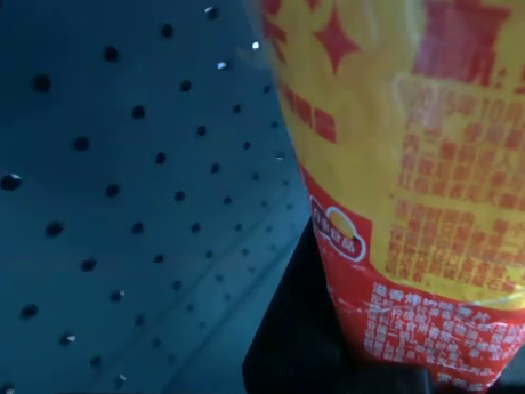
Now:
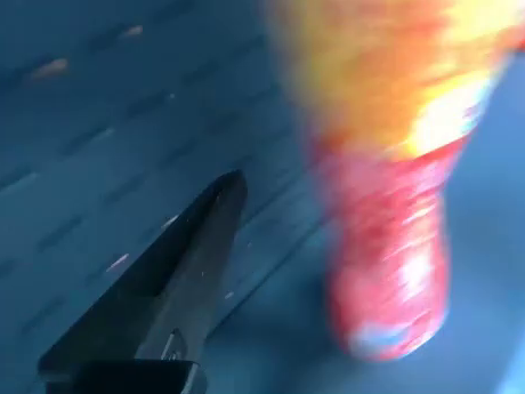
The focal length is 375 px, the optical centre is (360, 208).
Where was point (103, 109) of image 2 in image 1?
[86, 196]
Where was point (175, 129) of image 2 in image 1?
[146, 204]
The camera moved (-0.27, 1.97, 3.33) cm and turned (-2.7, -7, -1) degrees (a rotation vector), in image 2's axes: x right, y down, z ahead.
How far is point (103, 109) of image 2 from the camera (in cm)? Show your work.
In image 1: (86, 196)
Lens distortion: small
Without the rotation = (86, 196) rotated by (2.7, 7, 1) degrees = (151, 176)
Parallax in y = 176 - 109 = 67 px
Pixels from centre = 176 - 208 = -32 px
Depth = (focal length * move down - pixels from centre * move ahead) / parallax = (375 * 1.97 - (-32) * 3.33) / 67 = (738.75 - (-106.56)) / 67 = 845.31 / 67 = 12.6 cm
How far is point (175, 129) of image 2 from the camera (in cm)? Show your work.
In image 1: (146, 204)
Lens distortion: small
Without the rotation = (146, 204) rotated by (2.7, 7, 1) degrees = (203, 184)
Parallax in y = 184 - 129 = 55 px
Pixels from centre = 184 - 208 = -24 px
Depth = (focal length * move down - pixels from centre * move ahead) / parallax = (375 * 1.97 - (-24) * 3.33) / 55 = (738.75 - (-79.92)) / 55 = 818.67 / 55 = 14.9 cm
